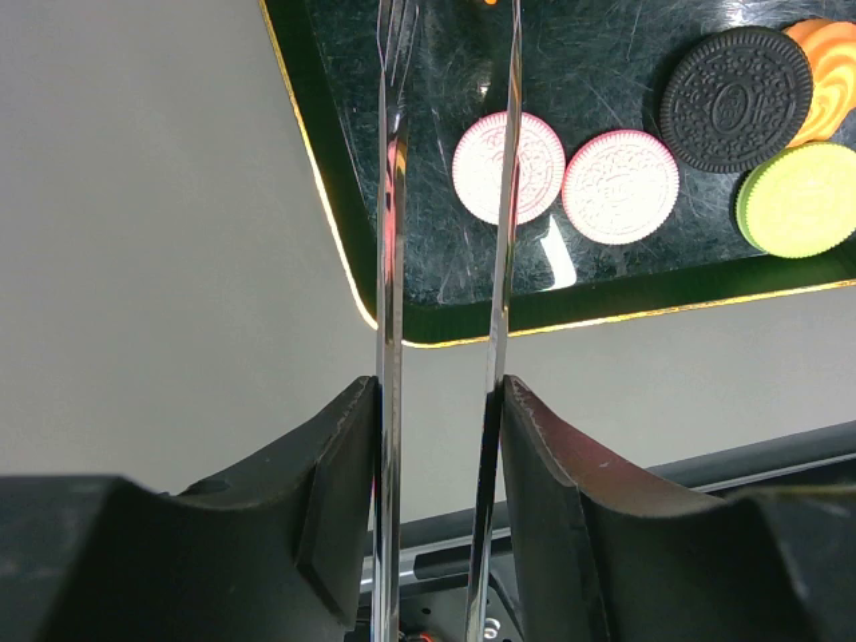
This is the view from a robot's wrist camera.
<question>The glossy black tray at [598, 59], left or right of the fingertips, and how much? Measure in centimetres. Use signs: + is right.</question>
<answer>+5.9</answer>
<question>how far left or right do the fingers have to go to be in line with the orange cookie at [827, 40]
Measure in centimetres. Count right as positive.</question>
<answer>+12.9</answer>
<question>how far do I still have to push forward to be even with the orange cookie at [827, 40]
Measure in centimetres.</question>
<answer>10.3</answer>
